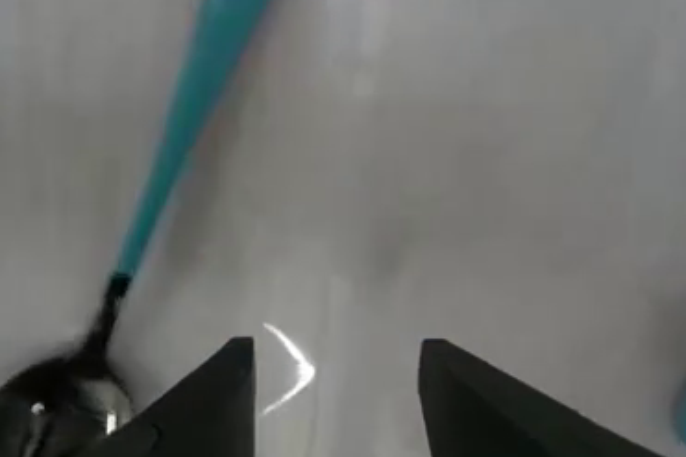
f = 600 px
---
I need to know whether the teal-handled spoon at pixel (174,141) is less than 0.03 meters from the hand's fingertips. No
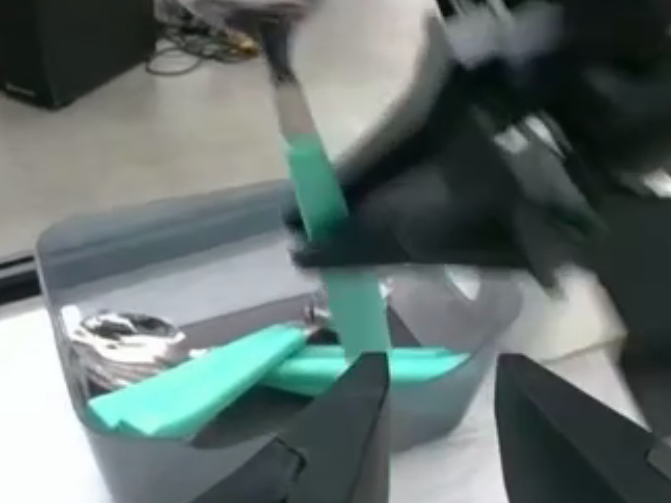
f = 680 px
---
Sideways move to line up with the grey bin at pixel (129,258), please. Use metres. 0.162 meters left
